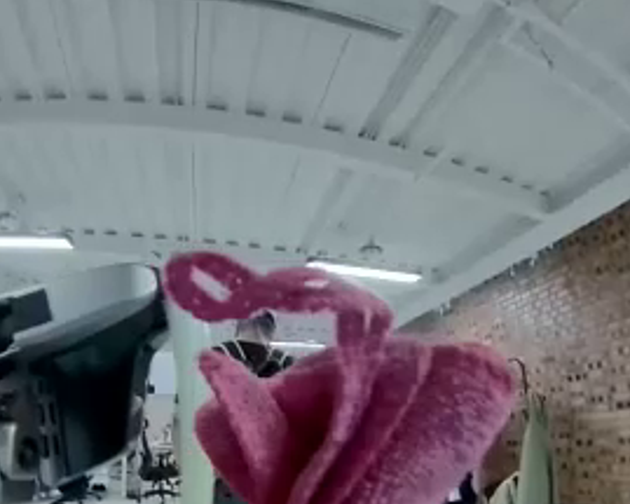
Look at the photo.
how far away is point 277,181 from the camera in this shot
A rough figure will do. Don't use digits.
two hundred eighty-nine centimetres
I need to know if point 497,223 is closer than 800 centimetres to the camera.
yes
How much distance separates the camera from point 581,71? A rough figure will do. Don't use digits.
one hundred seventy-one centimetres
Point 514,209 nearer to the lens than point 43,263?
yes
